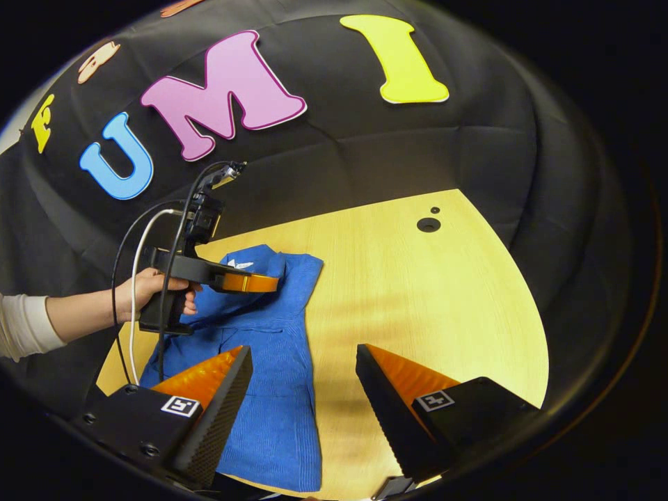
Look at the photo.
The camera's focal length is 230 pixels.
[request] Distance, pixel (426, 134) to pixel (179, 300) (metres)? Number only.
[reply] 0.63
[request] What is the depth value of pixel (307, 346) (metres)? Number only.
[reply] 0.32
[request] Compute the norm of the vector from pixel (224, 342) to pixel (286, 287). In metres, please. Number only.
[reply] 0.18
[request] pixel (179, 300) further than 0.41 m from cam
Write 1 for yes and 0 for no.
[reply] 0
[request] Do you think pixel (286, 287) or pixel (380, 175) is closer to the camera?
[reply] pixel (286, 287)
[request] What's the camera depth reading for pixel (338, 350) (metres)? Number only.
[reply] 0.31
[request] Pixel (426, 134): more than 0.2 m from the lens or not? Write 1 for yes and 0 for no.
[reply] 1
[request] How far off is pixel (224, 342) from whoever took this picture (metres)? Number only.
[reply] 0.36
